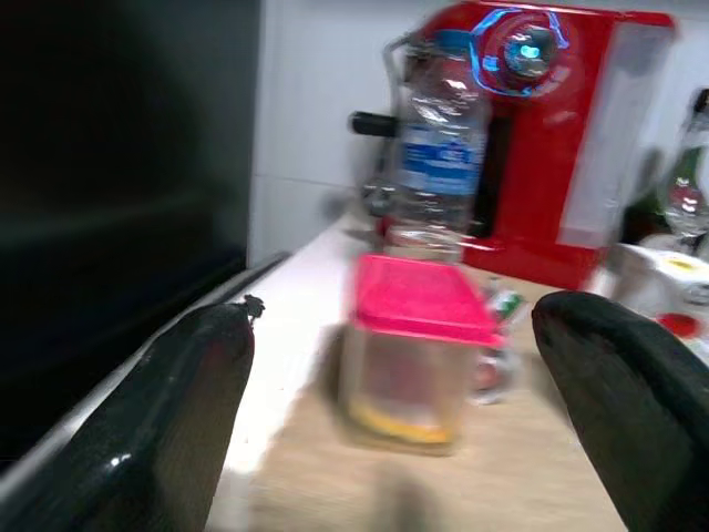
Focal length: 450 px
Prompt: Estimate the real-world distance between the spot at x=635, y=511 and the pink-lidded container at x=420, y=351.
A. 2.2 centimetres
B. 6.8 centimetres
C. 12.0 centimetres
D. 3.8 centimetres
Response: C

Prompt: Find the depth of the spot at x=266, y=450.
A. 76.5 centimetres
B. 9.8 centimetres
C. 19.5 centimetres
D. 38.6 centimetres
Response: C

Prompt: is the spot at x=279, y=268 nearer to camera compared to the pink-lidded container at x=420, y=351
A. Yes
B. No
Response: B

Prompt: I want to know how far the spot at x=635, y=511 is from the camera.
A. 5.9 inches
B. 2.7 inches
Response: B

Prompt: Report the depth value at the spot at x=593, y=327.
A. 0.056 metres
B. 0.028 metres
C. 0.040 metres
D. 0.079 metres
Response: D

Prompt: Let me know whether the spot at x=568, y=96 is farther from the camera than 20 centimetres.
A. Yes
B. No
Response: A

